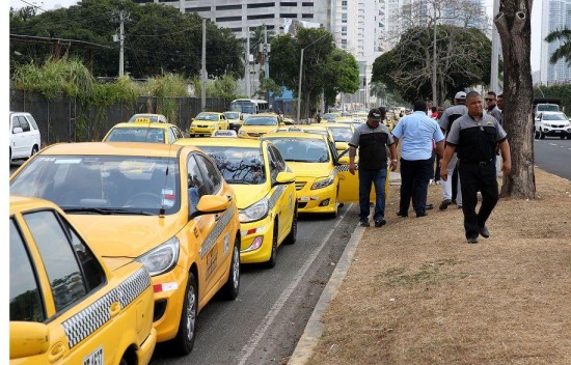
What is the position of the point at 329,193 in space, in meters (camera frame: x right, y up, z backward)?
(0.76, -0.19, -16.60)

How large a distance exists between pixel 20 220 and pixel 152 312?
174 centimetres

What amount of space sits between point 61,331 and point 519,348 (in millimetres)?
3496

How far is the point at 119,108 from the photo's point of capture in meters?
45.0

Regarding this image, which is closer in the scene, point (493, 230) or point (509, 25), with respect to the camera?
point (493, 230)

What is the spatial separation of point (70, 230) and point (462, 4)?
5526 cm

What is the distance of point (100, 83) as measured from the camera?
43628 mm

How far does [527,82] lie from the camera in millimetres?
16061

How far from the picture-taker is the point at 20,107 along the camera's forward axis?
3636 cm

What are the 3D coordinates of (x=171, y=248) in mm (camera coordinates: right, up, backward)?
(-849, -492, -7245)

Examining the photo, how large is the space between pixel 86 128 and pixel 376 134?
28.0 m

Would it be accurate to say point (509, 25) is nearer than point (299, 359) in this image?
No

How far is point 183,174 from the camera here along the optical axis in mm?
8314

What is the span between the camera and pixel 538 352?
21.1 ft

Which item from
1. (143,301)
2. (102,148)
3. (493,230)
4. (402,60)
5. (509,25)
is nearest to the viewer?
(143,301)

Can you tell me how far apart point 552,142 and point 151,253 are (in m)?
49.1

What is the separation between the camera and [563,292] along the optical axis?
26.9 feet

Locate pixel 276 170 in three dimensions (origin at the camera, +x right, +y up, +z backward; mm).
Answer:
(-118, 160, -12979)

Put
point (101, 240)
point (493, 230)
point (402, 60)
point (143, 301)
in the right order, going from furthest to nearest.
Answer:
1. point (402, 60)
2. point (493, 230)
3. point (101, 240)
4. point (143, 301)

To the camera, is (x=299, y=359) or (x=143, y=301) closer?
(x=143, y=301)

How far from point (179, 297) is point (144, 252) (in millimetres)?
410

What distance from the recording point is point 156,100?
5324 centimetres

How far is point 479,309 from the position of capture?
7.79m
